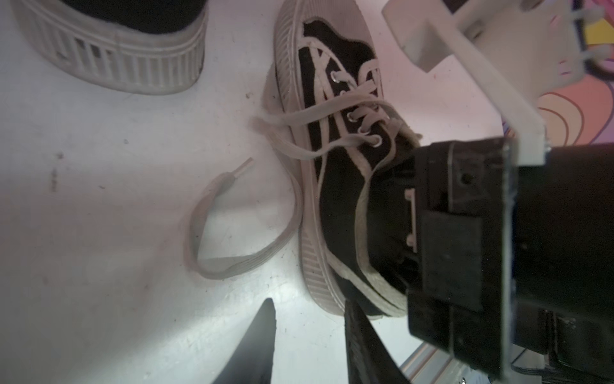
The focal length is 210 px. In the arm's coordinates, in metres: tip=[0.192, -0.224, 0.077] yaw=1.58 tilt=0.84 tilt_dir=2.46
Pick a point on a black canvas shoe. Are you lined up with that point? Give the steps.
Black canvas shoe: at (350, 132)
Going straight down, the gripper lands at: (252, 279)
Offset right in the image: about 0.046 m
Offset up in the image: about 0.093 m
Image right, in the arm's axes = (cos(yaw), sin(yaw)) = (cos(1.58), sin(1.58)) = (-0.009, 1.000)
Image up, in the arm's axes = (-sin(yaw), cos(yaw)) = (-1.000, -0.009)
Move = offset right * image right + offset up * image up = 0.046 * (-0.009, 1.000) + 0.093 * (-1.000, -0.009) = (-0.093, 0.045) m
Goal = tip + move = (0.192, -0.224) + (-0.093, 0.045) = (0.099, -0.179) m
Length of the move = sqrt((-0.093)^2 + 0.045^2) = 0.103 m
Lined up (within 0.02 m)? 0.103 >= 0.02, so no
